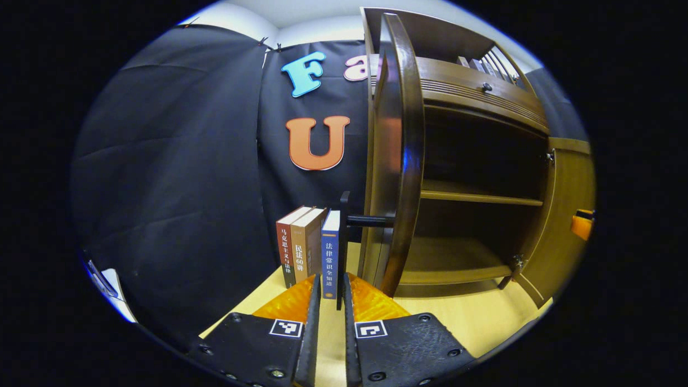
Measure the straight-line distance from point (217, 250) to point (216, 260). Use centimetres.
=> My estimate is 5.6 centimeters.
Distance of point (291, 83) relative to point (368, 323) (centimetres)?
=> approx 98.9 centimeters
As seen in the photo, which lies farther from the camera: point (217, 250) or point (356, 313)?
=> point (217, 250)
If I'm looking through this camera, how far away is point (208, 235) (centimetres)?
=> I'd estimate 53.7 centimeters.
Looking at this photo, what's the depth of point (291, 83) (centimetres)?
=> It's roughly 70.3 centimeters from the lens.
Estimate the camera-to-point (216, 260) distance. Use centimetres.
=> 56.3 centimeters, roughly.
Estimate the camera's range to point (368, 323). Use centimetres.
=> Maybe 6.5 centimeters.
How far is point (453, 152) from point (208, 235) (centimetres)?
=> 104.2 centimeters
